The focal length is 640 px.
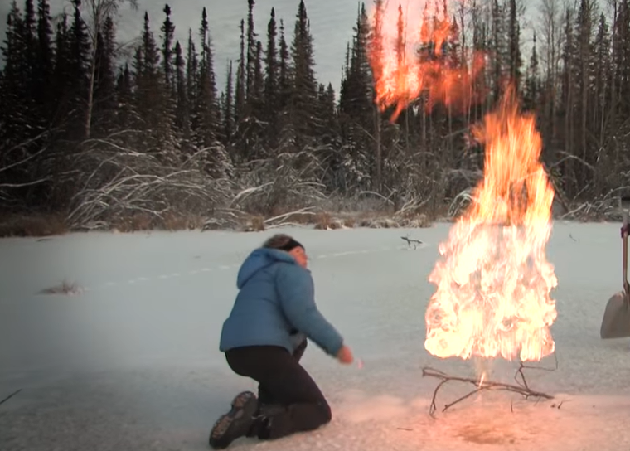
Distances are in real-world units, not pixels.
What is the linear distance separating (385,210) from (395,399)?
13503mm

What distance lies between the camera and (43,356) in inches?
157

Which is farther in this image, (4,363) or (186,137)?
(186,137)

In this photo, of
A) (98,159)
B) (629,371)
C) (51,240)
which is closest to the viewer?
(629,371)

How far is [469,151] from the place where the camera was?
63.1 feet

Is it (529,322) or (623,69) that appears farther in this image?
(623,69)

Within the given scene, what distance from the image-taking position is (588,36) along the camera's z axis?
74.2ft

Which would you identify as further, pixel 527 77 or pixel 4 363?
pixel 527 77

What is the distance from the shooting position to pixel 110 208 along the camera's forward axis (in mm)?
11797

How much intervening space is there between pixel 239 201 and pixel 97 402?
1061 cm

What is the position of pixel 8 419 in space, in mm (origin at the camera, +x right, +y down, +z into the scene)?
(-1377, 870, 2859)

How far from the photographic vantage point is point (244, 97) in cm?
1380

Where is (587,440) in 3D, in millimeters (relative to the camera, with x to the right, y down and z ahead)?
(1039, 821, 2428)

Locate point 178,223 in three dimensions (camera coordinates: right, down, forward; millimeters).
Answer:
(-2614, -40, 12195)

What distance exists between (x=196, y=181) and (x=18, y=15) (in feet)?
31.1

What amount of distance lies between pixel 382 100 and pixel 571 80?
726cm

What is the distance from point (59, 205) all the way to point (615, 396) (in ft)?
29.2

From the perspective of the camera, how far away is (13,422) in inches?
111

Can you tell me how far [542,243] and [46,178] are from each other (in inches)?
219

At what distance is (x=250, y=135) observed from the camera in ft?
55.4

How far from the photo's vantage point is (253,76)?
12469 mm

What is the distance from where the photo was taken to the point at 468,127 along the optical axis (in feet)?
61.5

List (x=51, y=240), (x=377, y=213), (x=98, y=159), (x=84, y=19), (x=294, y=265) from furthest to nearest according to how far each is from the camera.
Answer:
1. (x=377, y=213)
2. (x=98, y=159)
3. (x=51, y=240)
4. (x=84, y=19)
5. (x=294, y=265)
